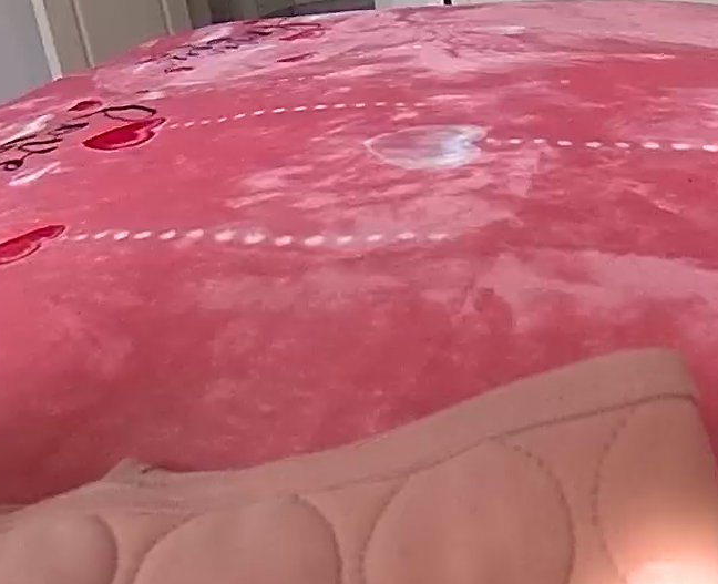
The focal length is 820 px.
I need the depth offset of the spot at (363, 155) relative to the spot at (99, 342), please. Answer in centimetres.
17

What's the distance from my viewpoint to the spot at (304, 335) in centimetres?
32

At what distance from the camera does the spot at (441, 188) appear in centimetres?
44

